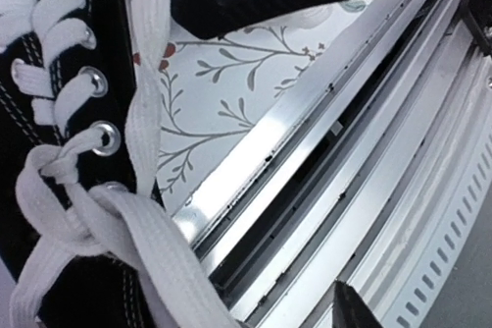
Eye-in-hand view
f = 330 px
Q: How much reach is still needed along the approach axis to get level with the shoe near (65, 134) in centimetres?
A: 0.5
Q: distance left right from fingers to the shoe near (65, 134) in centimetres?
A: left by 5.7
